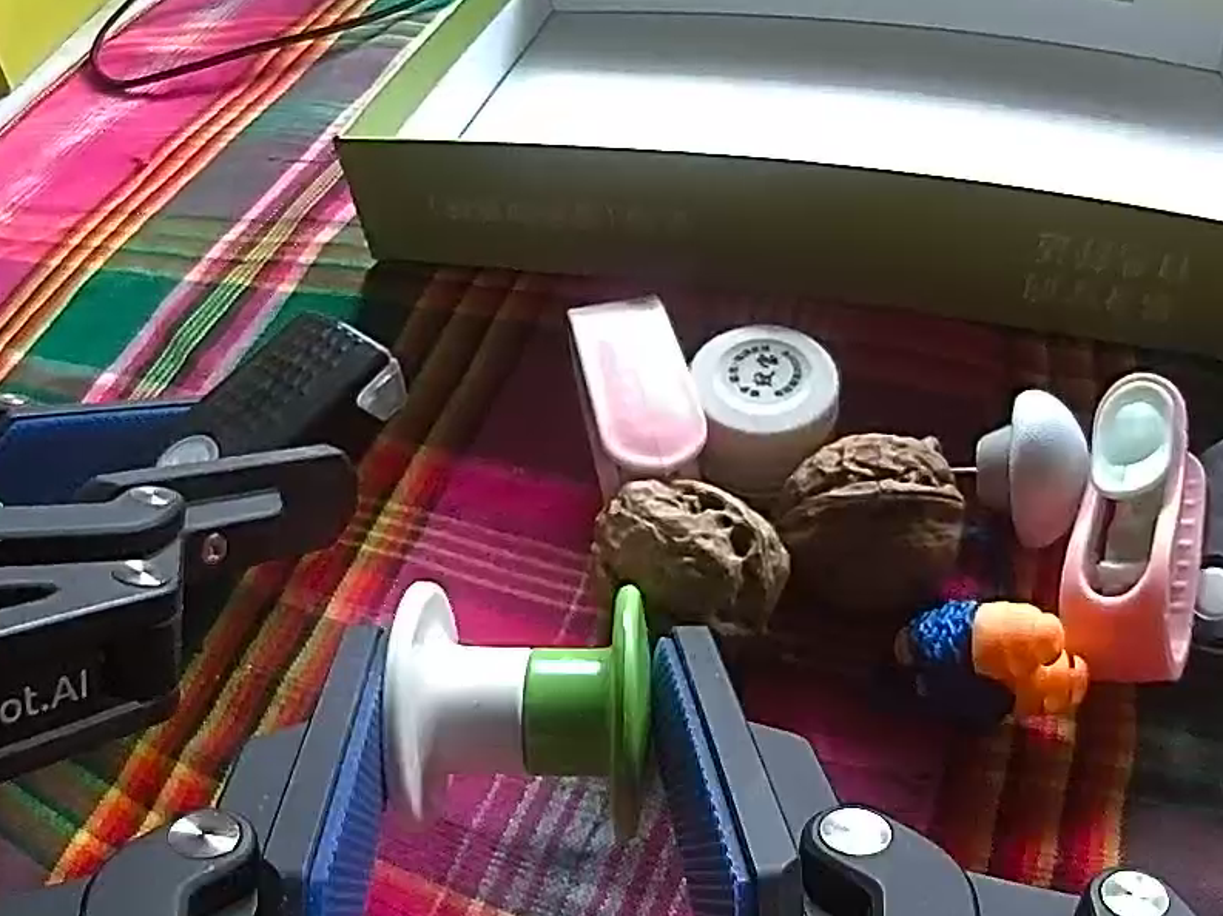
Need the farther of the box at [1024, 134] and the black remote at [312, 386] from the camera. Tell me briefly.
Looks like the box.
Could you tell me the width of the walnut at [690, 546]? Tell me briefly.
About 0.020 meters, judging by the image.
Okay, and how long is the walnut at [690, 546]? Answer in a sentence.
My estimate is 0.029 meters.
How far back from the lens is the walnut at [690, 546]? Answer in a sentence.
The camera is 0.131 meters from the walnut at [690, 546].
